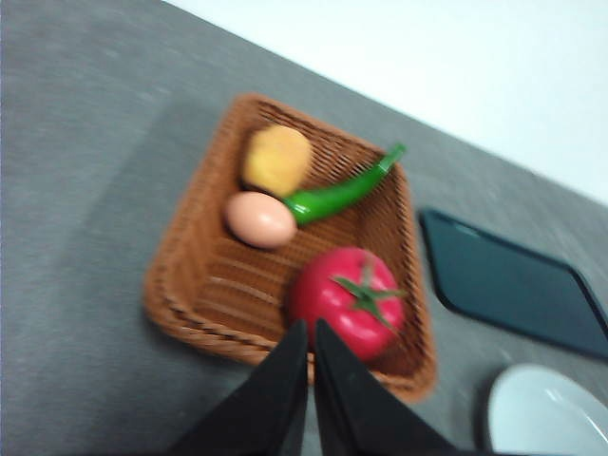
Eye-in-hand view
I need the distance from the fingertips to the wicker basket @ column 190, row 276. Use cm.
19.4 centimeters
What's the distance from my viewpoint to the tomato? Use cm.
28.4 centimeters
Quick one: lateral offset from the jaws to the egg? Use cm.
4.2 centimeters to the left
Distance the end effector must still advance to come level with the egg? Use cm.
21.9 centimeters
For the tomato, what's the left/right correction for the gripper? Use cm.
2.3 centimeters to the right
